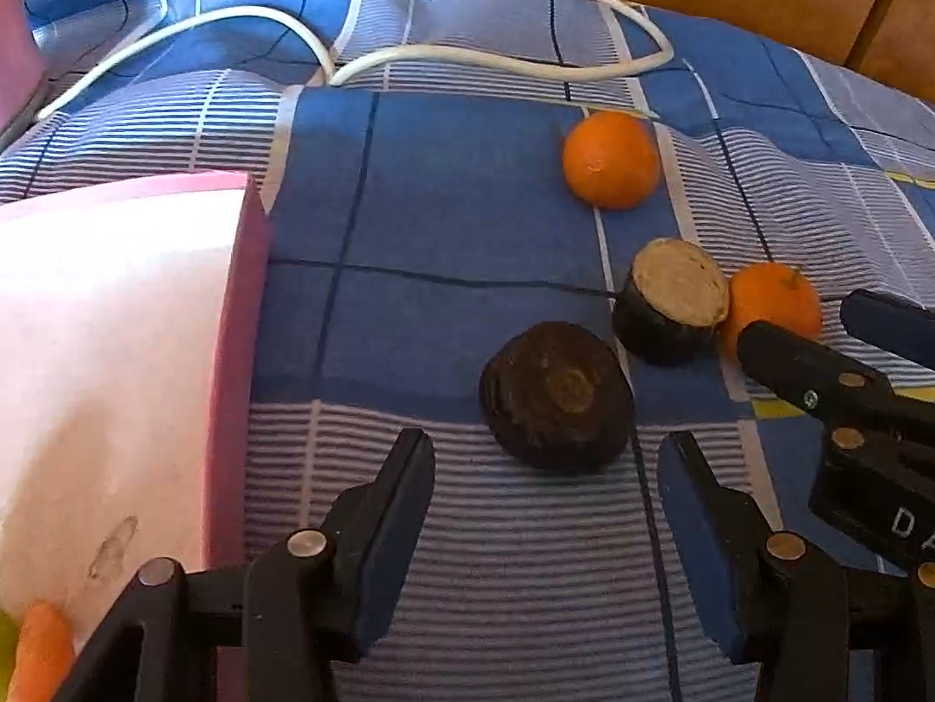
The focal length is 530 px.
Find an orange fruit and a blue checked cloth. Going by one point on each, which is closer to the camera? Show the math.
Orange fruit: pixel (608, 153), depth ≈ 19.1 cm
Blue checked cloth: pixel (546, 675), depth ≈ 10.4 cm
Depths: 10.4 < 19.1
Closer to the camera: blue checked cloth
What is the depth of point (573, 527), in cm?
13.1
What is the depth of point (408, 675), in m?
0.098
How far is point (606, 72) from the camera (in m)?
0.249
